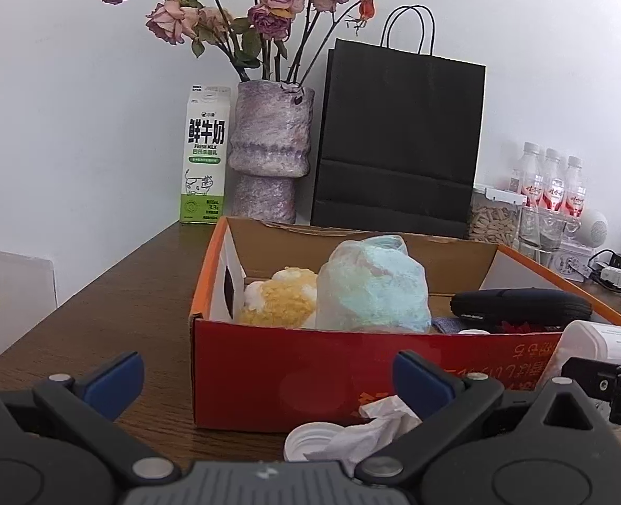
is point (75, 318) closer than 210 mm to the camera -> no
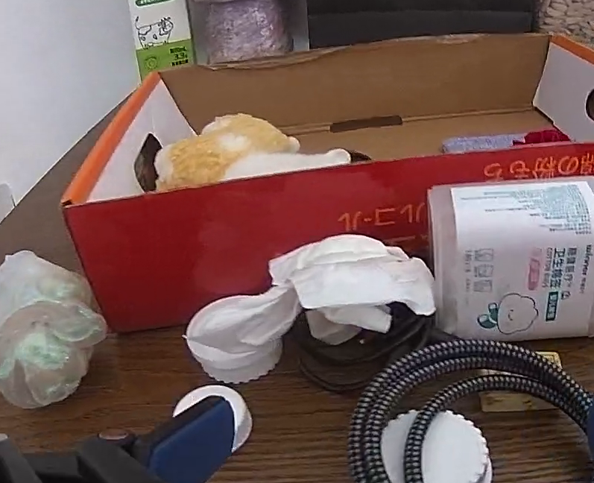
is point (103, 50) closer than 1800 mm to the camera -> yes
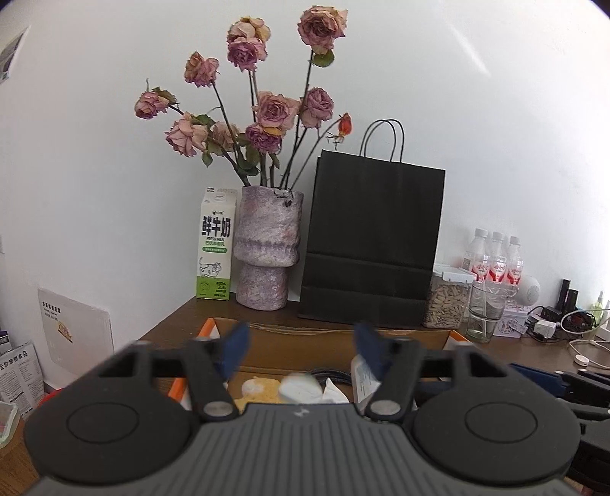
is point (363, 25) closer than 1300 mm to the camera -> yes
